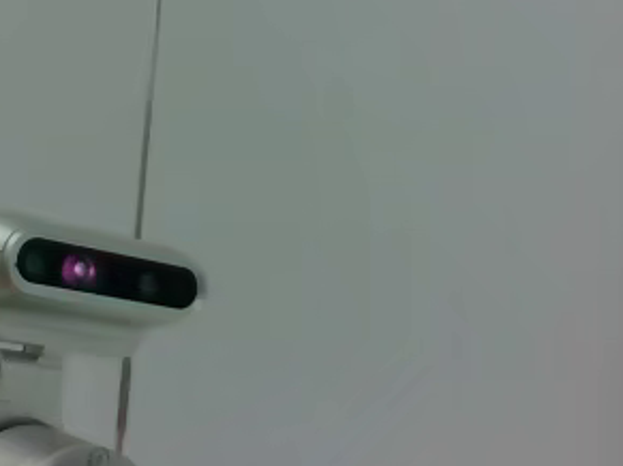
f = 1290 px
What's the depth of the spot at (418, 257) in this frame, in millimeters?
approx. 798 mm
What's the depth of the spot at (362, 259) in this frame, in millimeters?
approx. 790 mm
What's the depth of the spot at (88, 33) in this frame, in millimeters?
approx. 740 mm
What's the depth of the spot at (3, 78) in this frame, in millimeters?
approx. 730 mm
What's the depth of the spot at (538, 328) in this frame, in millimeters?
approx. 819 mm
